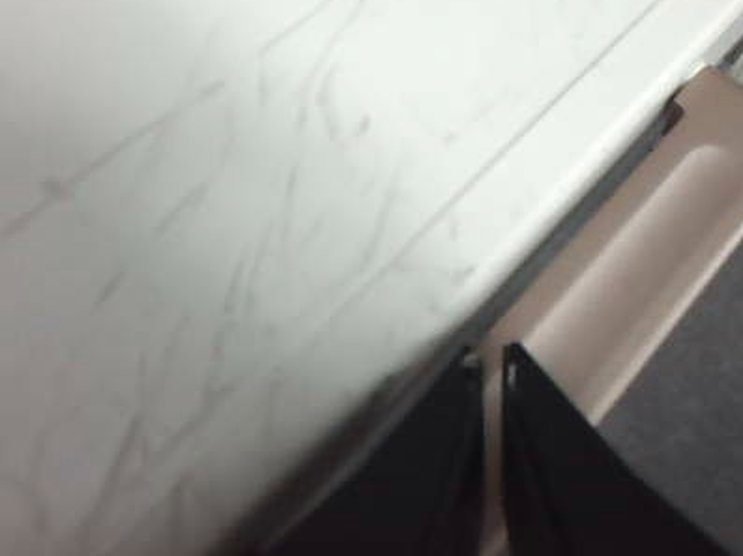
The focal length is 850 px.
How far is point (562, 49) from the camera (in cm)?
15.0
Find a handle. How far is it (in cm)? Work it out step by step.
Pixel: (687, 225)
Edge pixels: (548, 270), (654, 353)
Size in the image = sqrt((654 - 548)^2 + (353 - 270)^2) = 135 px
Real size: about 2.2 cm
Depth = focal length * real size / size in the image = 850 * 2.2 / 135 = 13.9 cm
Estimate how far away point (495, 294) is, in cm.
13.4
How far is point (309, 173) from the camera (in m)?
0.13
